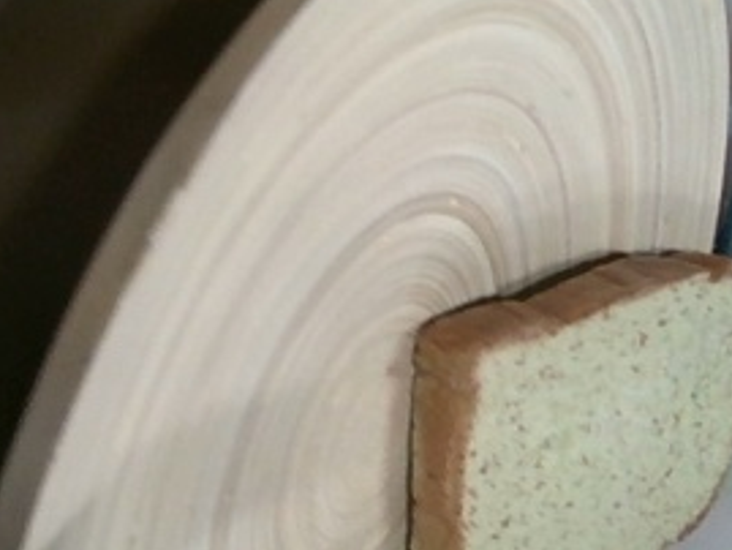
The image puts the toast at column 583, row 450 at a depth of 31 centimeters.
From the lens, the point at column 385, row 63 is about 20 centimeters away.
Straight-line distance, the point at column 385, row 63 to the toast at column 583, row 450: 15 centimeters.
